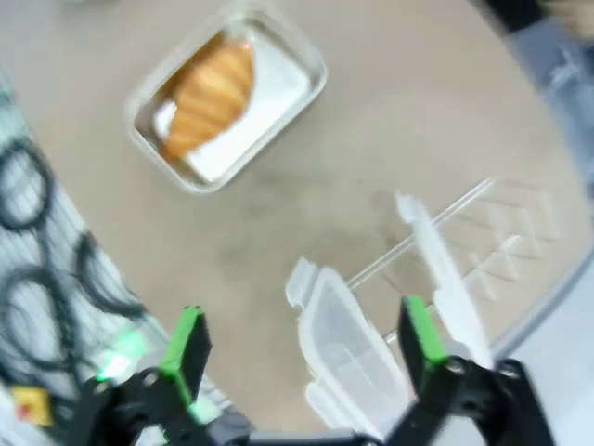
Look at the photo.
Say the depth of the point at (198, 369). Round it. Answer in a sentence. The point at (198, 369) is at a depth of 11 cm.
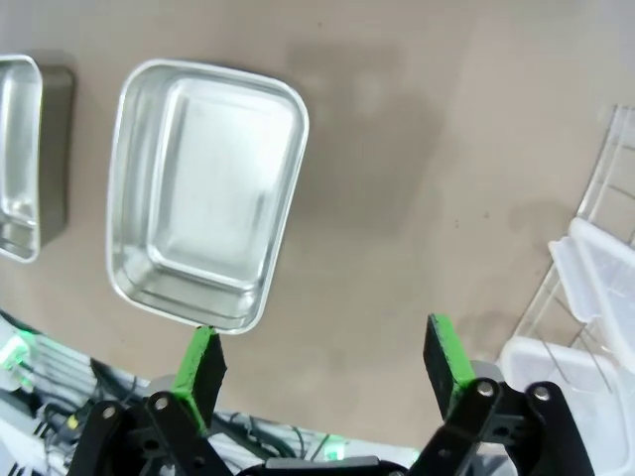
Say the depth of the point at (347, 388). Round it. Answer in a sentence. The point at (347, 388) is at a depth of 35 cm.
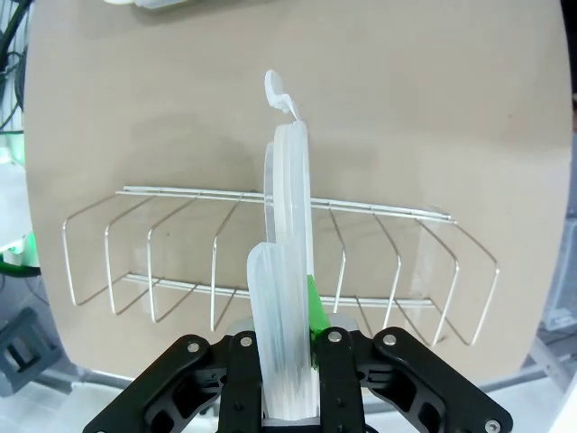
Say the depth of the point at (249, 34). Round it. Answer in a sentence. The point at (249, 34) is at a depth of 24 cm.
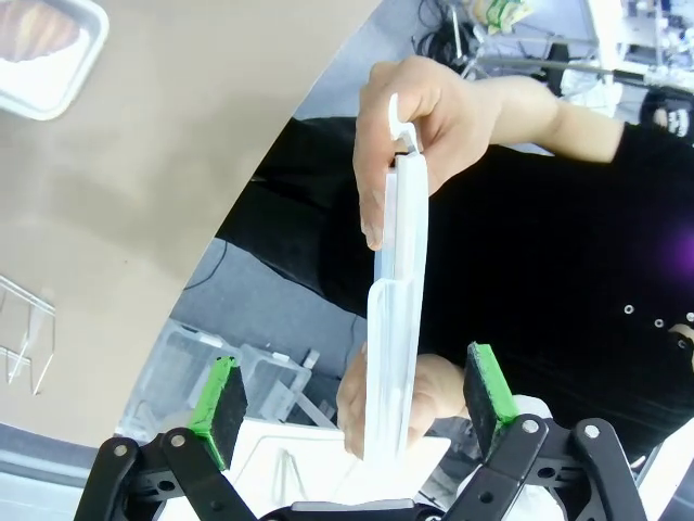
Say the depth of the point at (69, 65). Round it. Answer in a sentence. The point at (69, 65) is at a depth of 32 cm.
